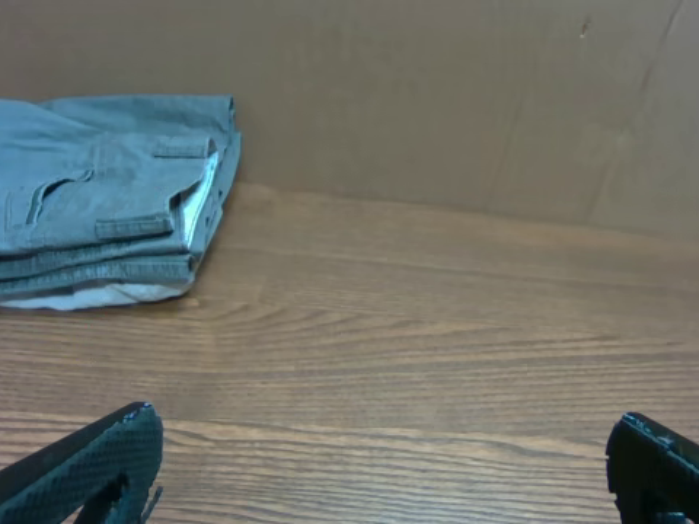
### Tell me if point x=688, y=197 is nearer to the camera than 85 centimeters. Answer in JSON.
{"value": true}

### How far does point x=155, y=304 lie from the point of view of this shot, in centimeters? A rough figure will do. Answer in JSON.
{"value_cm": 38}

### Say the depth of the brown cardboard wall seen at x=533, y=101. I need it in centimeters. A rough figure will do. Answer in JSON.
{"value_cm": 54}

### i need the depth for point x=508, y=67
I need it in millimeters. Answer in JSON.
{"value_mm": 523}

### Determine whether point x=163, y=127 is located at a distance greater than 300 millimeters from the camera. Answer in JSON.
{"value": true}

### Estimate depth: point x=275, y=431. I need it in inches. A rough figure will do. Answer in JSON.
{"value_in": 11}

